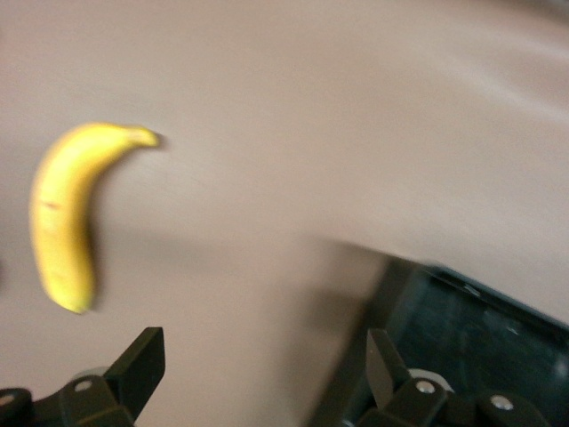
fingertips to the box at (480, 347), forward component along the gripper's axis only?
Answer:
approx. 18.2 cm
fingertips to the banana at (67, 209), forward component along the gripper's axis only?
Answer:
approx. 16.0 cm
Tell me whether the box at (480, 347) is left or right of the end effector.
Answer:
right
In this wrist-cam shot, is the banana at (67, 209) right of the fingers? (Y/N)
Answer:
N
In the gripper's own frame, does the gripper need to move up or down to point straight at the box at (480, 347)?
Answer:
down
